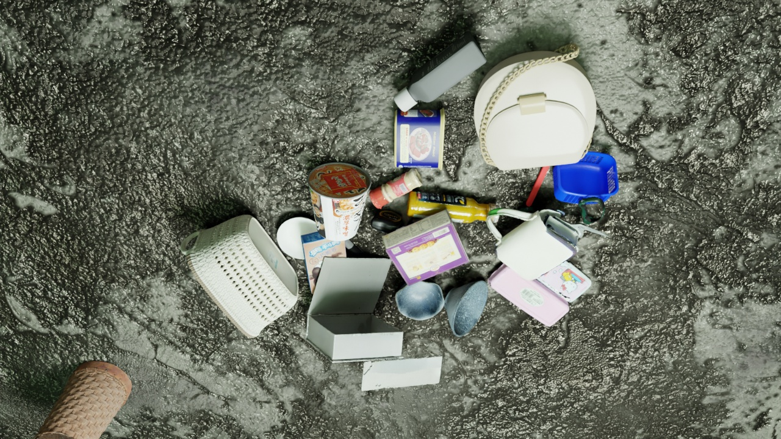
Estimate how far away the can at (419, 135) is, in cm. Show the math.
Edge pixels: (419, 109), (419, 167)
Actual size: about 11.2 cm
Size in pixels = 167 - 109 = 58 px
Focal length: about 560 px
Depth = focal length * actual size / size in pixels = 560 * 11.2 / 58 = 108.1 cm
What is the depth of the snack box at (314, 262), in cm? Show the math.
Edge pixels: (312, 232), (312, 293)
Actual size: about 13.2 cm
Size in pixels = 293 - 232 = 61 px
Depth = focal length * actual size / size in pixels = 560 * 13.2 / 61 = 121.2 cm
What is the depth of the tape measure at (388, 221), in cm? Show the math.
Edge pixels: (370, 222), (402, 221)
Actual size: about 6.7 cm
Size in pixels = sqrt((402 - 370)^2 + (222 - 221)^2) = 32 px
Depth = focal length * actual size / size in pixels = 560 * 6.7 / 32 = 117.2 cm
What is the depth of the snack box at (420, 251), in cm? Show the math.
Edge pixels: (390, 259), (457, 231)
Actual size: about 14.9 cm
Size in pixels = sqrt((457 - 390)^2 + (259 - 231)^2) = 73 px
Depth = focal length * actual size / size in pixels = 560 * 14.9 / 73 = 114.3 cm
